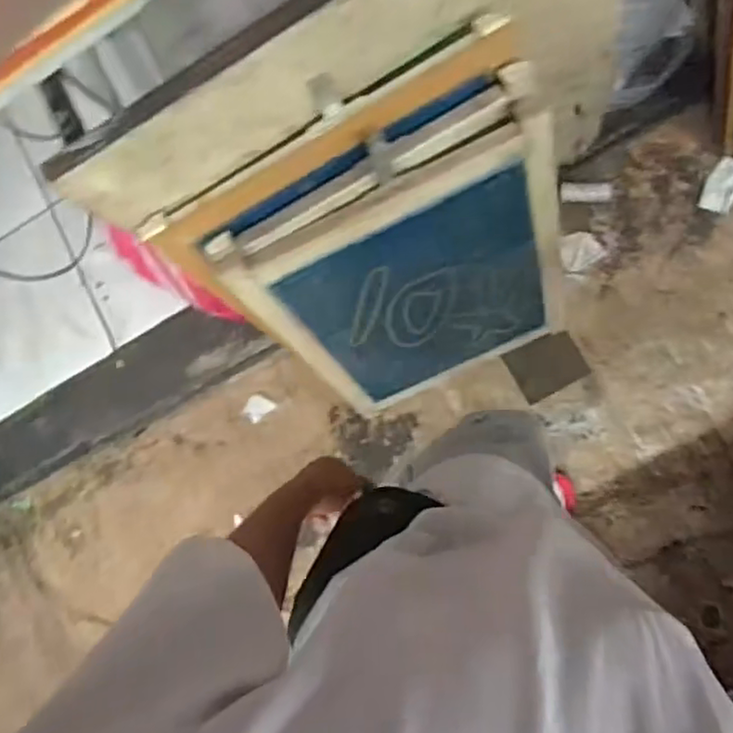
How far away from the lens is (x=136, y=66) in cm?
151.3

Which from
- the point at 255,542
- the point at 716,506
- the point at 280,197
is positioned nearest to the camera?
the point at 255,542

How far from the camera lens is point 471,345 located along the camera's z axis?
137.0cm

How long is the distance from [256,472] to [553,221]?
0.90 metres

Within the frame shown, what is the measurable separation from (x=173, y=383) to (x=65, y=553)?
52.6cm

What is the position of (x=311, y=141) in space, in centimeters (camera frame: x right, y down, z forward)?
(-7.1, -29.0, 86.2)

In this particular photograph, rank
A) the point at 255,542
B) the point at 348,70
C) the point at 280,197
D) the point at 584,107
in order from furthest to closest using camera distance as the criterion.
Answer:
1. the point at 584,107
2. the point at 280,197
3. the point at 348,70
4. the point at 255,542

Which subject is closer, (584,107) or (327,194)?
(327,194)

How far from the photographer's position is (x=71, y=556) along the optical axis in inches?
65.10

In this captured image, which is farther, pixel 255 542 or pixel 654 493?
pixel 654 493

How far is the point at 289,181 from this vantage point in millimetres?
884

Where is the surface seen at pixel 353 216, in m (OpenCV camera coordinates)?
(-0.019, -0.207, 0.921)

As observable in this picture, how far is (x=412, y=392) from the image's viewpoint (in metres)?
1.43

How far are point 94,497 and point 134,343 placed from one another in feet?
1.32

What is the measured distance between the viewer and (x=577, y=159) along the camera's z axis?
1395 millimetres

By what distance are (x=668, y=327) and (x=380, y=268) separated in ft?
2.44

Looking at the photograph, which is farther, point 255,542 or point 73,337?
point 73,337

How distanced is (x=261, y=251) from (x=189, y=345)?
0.66 meters

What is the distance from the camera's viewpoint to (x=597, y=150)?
4.535 feet

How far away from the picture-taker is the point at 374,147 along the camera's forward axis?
0.88 meters

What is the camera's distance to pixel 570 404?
1.43 metres

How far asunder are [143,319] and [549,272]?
89.7cm

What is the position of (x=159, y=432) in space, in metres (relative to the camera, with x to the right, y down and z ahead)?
(-0.496, 0.159, 1.598)
